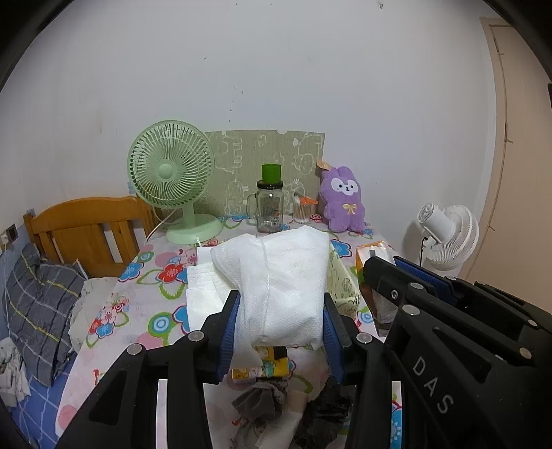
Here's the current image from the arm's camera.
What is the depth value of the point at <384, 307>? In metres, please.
0.114 metres

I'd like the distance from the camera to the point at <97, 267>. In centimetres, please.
69.4 centimetres

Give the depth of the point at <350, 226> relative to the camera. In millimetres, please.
614 millimetres

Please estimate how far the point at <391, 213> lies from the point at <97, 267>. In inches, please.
51.5 inches

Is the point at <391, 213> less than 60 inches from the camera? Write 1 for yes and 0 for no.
1

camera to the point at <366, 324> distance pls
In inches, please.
12.5 inches

